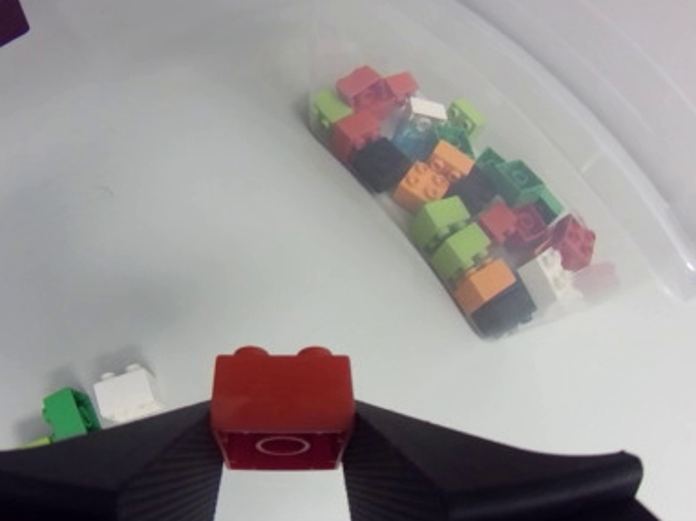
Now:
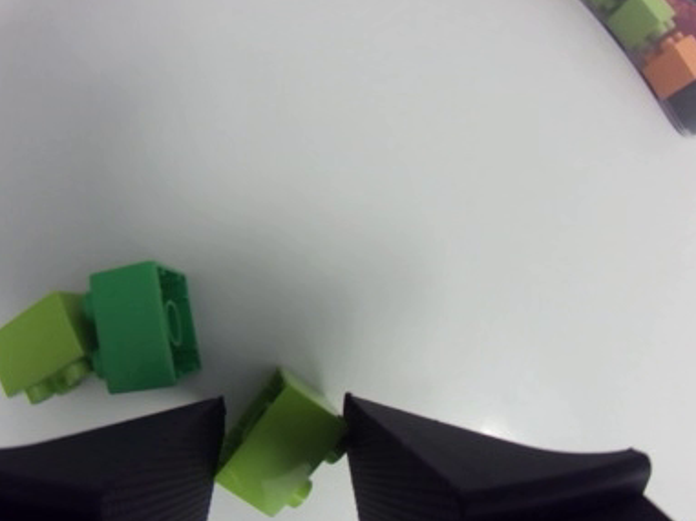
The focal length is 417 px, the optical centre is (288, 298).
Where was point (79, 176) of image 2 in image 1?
[61, 371]
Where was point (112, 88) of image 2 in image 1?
[82, 320]
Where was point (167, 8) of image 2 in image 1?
[116, 268]
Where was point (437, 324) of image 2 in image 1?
[243, 480]
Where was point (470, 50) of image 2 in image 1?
[294, 309]
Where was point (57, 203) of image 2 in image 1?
[48, 383]
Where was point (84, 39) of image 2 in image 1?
[68, 277]
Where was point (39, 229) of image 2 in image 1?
[36, 395]
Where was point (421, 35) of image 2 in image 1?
[262, 301]
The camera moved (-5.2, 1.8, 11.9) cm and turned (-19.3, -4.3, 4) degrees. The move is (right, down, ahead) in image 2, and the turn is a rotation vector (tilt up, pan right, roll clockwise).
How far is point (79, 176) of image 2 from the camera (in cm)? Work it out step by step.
Match in image 1: (61, 371)
Lens distortion: too large to triangulate
Depth by eye ≈ 13.2 cm
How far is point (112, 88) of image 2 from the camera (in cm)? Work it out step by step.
Match in image 1: (82, 320)
Lens distortion: too large to triangulate
Depth by eye ≈ 13.4 cm
